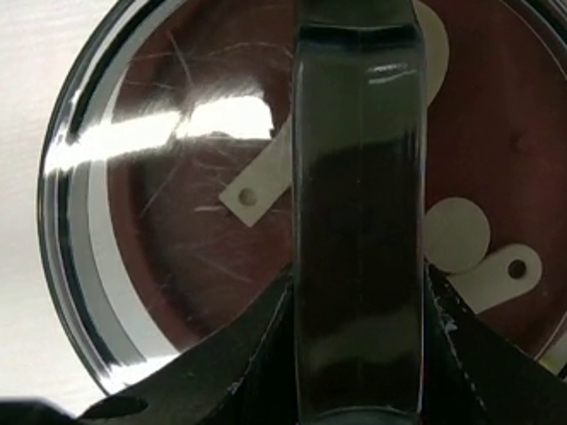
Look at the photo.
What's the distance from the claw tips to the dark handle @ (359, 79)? About 0.053 metres
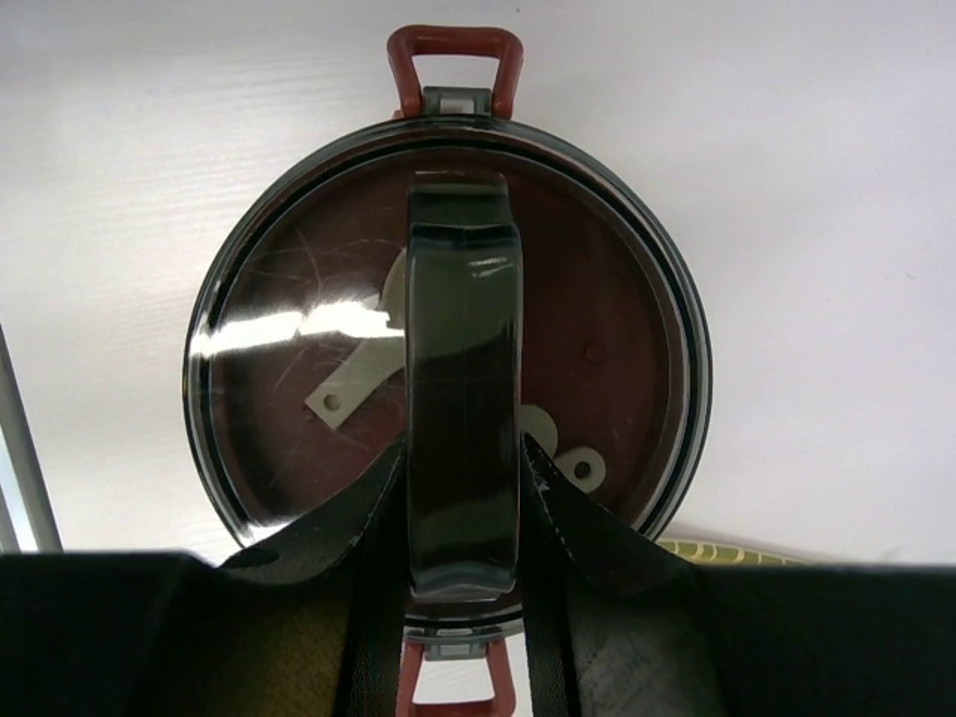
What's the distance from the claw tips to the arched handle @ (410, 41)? About 0.109 metres
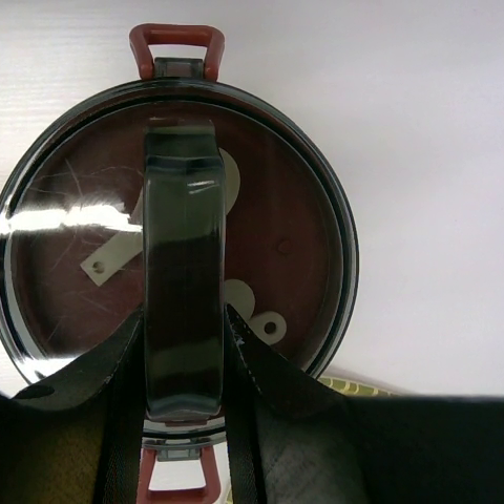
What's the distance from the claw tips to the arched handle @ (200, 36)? About 0.105 metres
